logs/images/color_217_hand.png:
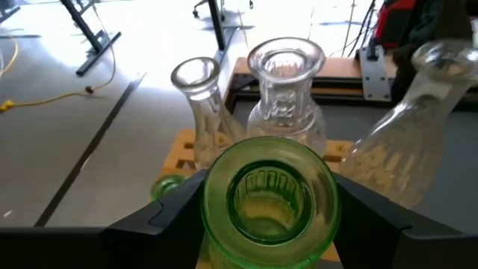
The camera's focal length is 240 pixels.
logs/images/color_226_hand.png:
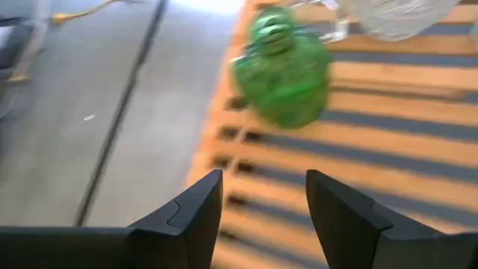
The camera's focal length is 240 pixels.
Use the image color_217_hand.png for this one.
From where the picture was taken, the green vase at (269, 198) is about 0.1 m away.
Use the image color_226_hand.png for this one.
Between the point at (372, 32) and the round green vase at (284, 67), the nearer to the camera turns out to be the round green vase at (284, 67).
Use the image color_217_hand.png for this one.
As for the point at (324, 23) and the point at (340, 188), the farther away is the point at (324, 23).
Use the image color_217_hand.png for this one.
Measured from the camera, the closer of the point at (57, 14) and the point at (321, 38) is the point at (321, 38).
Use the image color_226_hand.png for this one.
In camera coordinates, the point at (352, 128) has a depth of 0.2 m.
